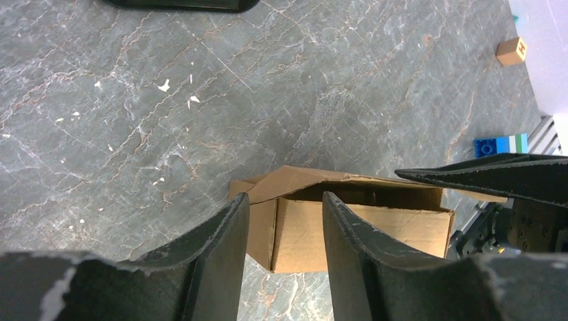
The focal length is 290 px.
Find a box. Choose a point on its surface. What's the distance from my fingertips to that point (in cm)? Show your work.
Where the fingertips would meet: at (284, 197), depth ~ 14.9 cm
Box: at (512, 49), depth ~ 47.1 cm
Ahead = object depth - fingertip depth = 47.1 - 14.9 = 32.2 cm
Right of the fingertips ~ 36.9 cm
Down from the fingertips ~ -20.2 cm
Straight-line distance = sqrt(ahead**2 + right**2 + down**2) = sqrt(32.2**2 + 36.9**2 + (-20.2)**2) = 53.0 cm
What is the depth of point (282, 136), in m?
0.287
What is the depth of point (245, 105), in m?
0.268
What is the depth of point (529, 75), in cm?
56.0
